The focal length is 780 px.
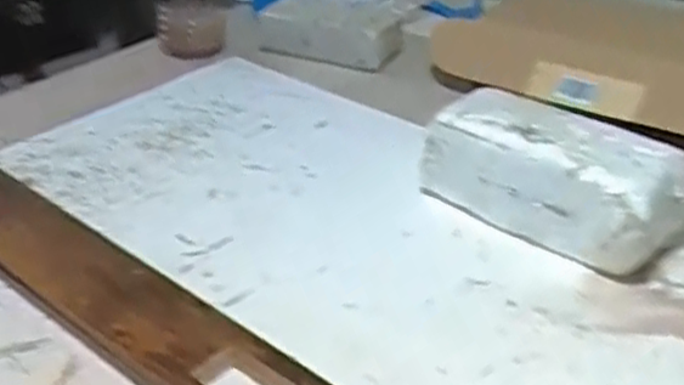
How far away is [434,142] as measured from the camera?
2.652 feet

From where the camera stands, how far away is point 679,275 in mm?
754

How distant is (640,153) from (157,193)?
1.639 feet

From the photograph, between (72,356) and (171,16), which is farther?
(171,16)

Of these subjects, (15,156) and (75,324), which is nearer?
(75,324)

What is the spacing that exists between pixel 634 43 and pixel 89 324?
790mm

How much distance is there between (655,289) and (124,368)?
19.02 inches

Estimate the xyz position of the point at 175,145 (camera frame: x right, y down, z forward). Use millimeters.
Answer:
(-203, -58, 944)

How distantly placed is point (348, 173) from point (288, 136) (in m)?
0.102

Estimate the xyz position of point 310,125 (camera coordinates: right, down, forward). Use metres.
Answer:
(-0.040, -0.085, 0.990)

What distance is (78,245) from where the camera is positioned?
2.333ft

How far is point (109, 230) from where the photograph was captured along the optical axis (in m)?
0.815

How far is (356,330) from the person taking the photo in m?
0.676

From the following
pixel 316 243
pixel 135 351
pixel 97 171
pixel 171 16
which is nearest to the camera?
pixel 135 351

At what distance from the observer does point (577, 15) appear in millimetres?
1092

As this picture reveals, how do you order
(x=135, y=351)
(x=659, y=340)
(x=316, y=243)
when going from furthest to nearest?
(x=316, y=243) > (x=659, y=340) > (x=135, y=351)

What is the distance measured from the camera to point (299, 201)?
85.8 centimetres

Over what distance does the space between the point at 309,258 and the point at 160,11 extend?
0.537 meters

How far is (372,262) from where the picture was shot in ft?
2.490

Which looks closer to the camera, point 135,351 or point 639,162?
point 135,351

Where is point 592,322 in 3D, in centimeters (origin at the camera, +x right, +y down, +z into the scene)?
(21.9, 11.4, 69.3)

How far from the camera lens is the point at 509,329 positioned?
0.680 meters

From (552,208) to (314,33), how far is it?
0.559 meters
